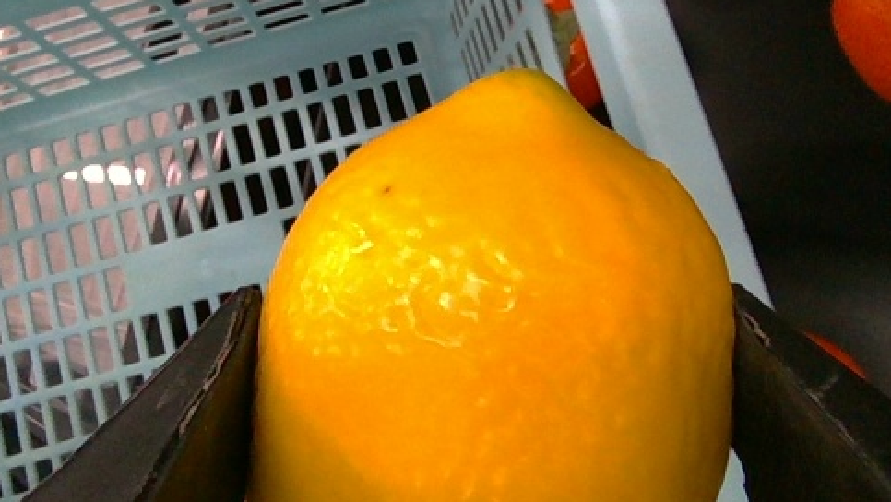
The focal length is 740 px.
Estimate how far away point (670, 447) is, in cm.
7.8
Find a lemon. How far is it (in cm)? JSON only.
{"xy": [498, 327], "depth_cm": 7.6}
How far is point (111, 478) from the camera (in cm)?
6.5
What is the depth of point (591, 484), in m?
0.07
